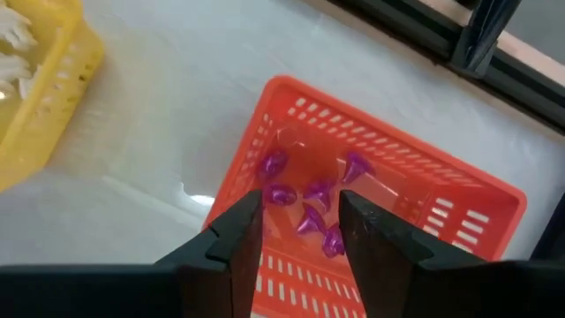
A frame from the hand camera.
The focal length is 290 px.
Prompt: In the end effector's frame, where vertically is the orange-red basket at x=465, y=207 compared with the gripper's line of pointing (cm)? Round it.
Response: 4 cm down

Prompt: What's the vertical misalignment between the gripper heading and the yellow basket at x=67, y=53, seen in the wrist cam (cm)? Round it.
Response: 5 cm up

Prompt: Check the distance from my fingertips to the small purple trinket at x=357, y=166. Measure in cm. Round it.
Response: 10 cm

Prompt: Is the yellow basket at x=67, y=53 left or right of the robot hand?
Response: left

Prompt: From the wrist camera, does the orange-red basket at x=465, y=207 show up left or right of the gripper?
Response: right

